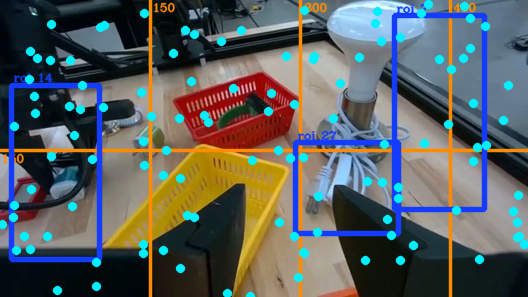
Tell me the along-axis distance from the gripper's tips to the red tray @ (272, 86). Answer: Counting only the direction the gripper points, the red tray @ (272, 86) is ahead of the jaw tips by 330 mm.
